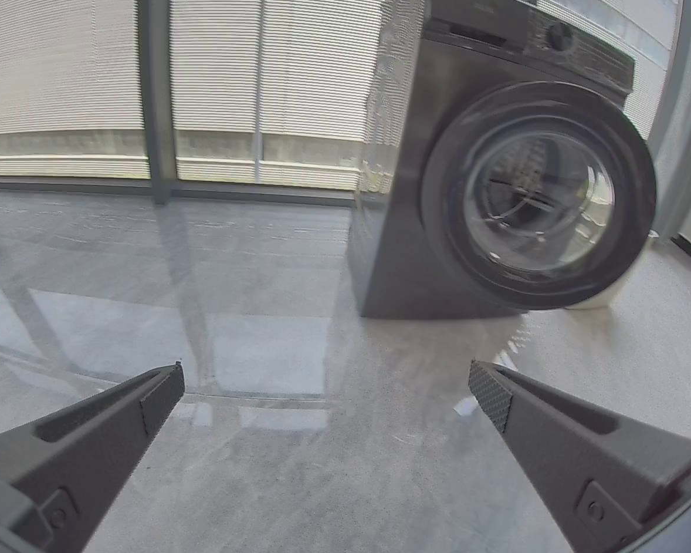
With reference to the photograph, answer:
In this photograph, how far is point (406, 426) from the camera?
2.184ft

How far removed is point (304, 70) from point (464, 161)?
0.87 meters

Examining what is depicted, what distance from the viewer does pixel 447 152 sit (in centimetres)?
53.9

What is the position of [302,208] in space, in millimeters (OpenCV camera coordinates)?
(-190, -302, 1329)

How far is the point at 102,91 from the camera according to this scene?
905mm

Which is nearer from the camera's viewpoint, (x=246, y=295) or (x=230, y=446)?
(x=230, y=446)

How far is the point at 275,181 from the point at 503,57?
111.8 centimetres

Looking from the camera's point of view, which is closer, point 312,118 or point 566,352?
point 566,352

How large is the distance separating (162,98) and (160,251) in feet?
2.04

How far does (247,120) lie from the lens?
1.14 metres

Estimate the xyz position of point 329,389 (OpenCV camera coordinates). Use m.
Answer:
(-0.033, 0.266, 0.710)

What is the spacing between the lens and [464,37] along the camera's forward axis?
41.5 cm

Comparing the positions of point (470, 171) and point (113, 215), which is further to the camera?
point (113, 215)

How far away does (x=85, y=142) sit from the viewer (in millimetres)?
1046

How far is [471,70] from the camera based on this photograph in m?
0.46

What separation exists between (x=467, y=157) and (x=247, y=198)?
1021 millimetres

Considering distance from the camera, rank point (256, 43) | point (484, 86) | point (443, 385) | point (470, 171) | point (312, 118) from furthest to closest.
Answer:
point (312, 118)
point (256, 43)
point (443, 385)
point (470, 171)
point (484, 86)

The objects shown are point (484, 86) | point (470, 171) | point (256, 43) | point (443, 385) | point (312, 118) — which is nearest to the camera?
point (484, 86)

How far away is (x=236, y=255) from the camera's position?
3.324 ft

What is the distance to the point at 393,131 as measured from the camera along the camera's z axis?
1.902 ft

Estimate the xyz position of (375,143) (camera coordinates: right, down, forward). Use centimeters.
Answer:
(8.2, -34.1, 73.7)

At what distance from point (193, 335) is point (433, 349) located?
2.107 feet

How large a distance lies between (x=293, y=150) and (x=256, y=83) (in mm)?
339
